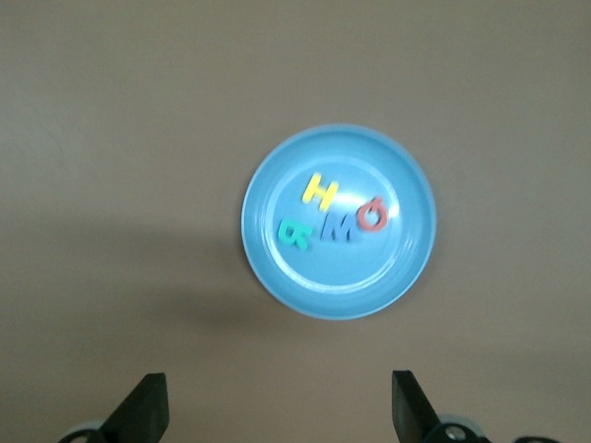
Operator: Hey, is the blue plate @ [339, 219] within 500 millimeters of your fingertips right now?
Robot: Yep.
